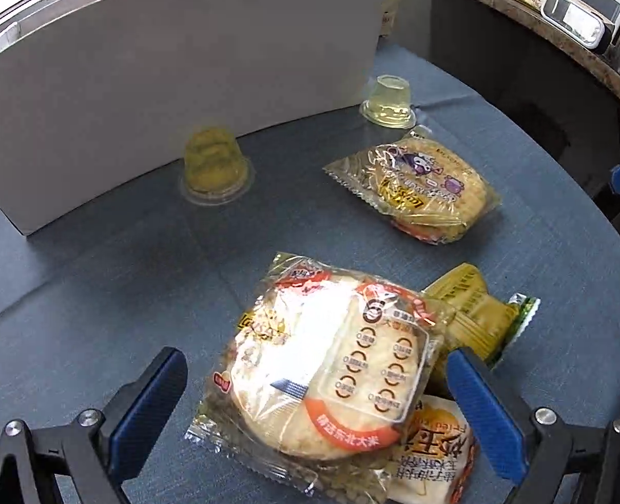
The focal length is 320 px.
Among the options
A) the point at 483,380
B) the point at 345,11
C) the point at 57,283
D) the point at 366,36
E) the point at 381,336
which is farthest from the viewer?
the point at 366,36

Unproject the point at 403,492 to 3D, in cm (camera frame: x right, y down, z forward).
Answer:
(3.5, 9.2, 9.1)

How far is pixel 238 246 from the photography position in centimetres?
16.3

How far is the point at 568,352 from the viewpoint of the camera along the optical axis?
141 mm

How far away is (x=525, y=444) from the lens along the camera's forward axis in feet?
0.170

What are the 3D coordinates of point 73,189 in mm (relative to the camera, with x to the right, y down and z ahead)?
(-151, -41, 157)

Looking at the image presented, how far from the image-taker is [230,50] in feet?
0.493

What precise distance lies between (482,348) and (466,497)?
0.077 metres

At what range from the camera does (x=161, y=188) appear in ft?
0.590

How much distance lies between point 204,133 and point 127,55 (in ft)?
0.217

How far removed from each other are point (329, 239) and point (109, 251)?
0.126 metres

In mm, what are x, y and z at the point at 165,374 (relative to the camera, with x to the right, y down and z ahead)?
(-48, 40, 90)

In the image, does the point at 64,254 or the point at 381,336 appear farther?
the point at 64,254

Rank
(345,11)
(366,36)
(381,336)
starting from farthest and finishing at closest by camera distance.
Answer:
(366,36)
(345,11)
(381,336)

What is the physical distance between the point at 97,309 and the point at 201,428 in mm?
82

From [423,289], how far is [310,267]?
0.063m

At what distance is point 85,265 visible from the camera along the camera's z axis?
0.147m

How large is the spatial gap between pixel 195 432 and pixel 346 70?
24.4 centimetres

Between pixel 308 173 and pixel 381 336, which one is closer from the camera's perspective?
pixel 381 336

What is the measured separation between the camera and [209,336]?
0.447 feet

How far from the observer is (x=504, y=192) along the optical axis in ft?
0.678

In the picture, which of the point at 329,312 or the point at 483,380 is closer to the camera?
the point at 483,380

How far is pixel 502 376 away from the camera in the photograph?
134 mm
